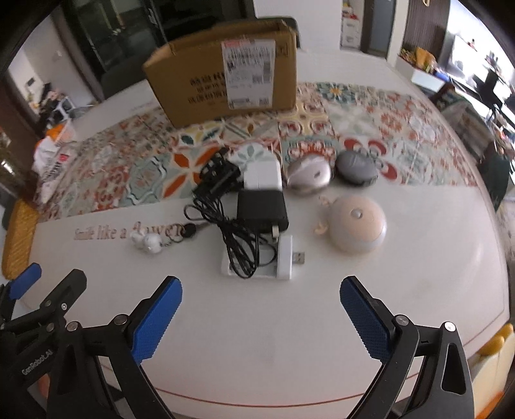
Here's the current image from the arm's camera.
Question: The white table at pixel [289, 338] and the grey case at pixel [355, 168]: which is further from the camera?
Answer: Probably the grey case.

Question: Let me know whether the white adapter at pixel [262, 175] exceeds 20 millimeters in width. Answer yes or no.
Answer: yes

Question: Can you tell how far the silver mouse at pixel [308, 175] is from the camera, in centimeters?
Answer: Maybe 22.4 centimeters.

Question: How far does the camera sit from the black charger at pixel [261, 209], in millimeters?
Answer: Close to 213 millimeters.

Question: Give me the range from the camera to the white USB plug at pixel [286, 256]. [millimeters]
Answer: It's about 202 millimeters away.

